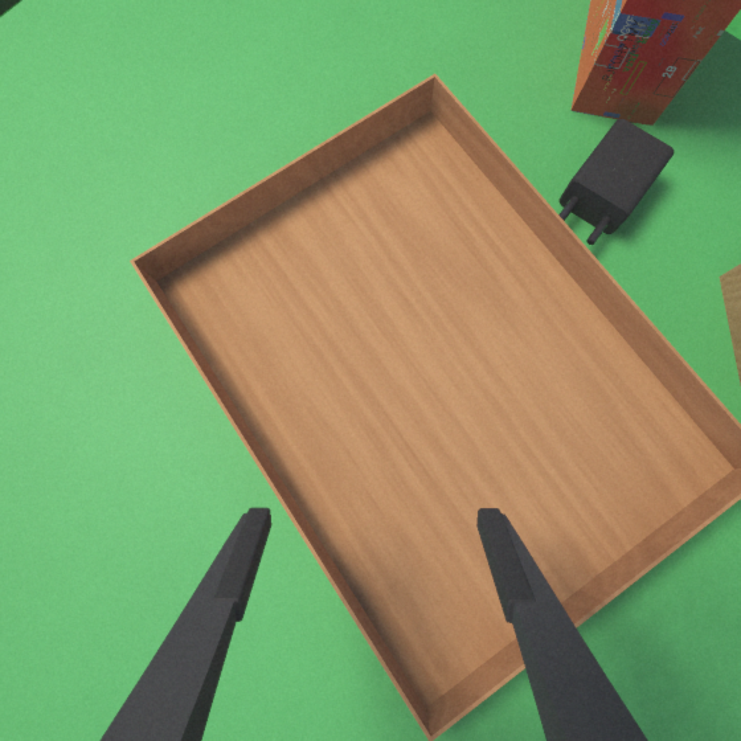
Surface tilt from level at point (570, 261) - 90°
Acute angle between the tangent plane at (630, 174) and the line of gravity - 90°
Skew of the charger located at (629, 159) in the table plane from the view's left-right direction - 52°
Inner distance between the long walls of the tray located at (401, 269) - 182 mm
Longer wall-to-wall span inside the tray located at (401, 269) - 245 mm
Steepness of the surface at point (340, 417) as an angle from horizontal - 0°
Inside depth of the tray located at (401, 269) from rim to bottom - 24 mm
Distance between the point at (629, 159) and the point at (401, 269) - 125 mm
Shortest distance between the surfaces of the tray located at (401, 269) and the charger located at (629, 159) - 5 mm
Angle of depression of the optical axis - 77°
